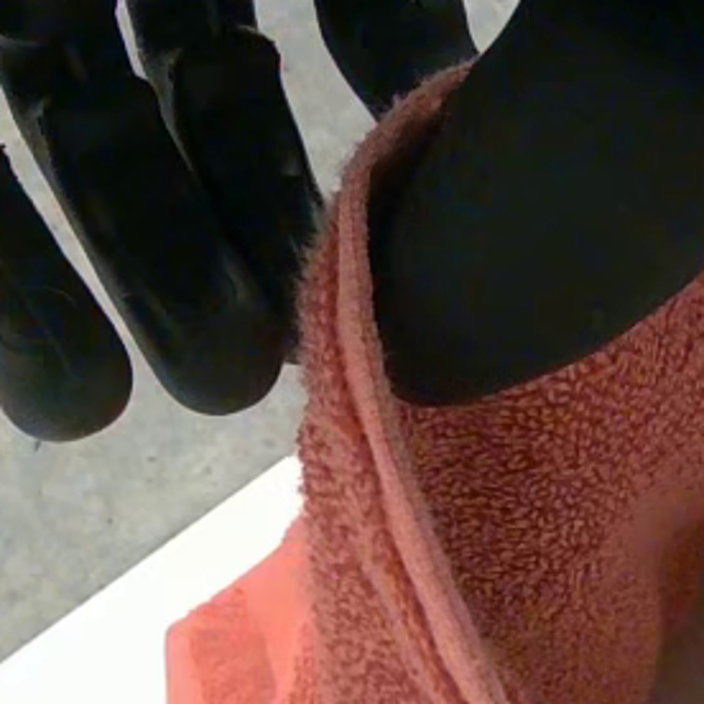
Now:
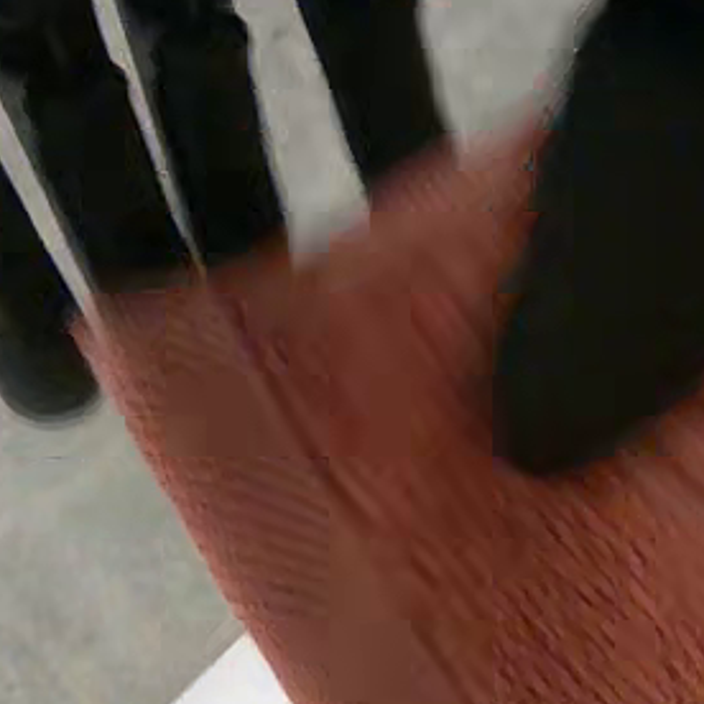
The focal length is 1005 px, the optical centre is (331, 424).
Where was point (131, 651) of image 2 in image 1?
out of view
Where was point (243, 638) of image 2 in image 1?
out of view
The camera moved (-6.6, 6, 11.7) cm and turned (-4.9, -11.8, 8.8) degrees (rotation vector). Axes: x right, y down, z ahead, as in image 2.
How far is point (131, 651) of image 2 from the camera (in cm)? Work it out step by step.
Match in image 1: out of view, so can't triangulate
Depth ~ 53.7 cm
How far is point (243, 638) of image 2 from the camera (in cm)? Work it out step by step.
Match in image 1: out of view, so can't triangulate
Depth ~ 53.3 cm
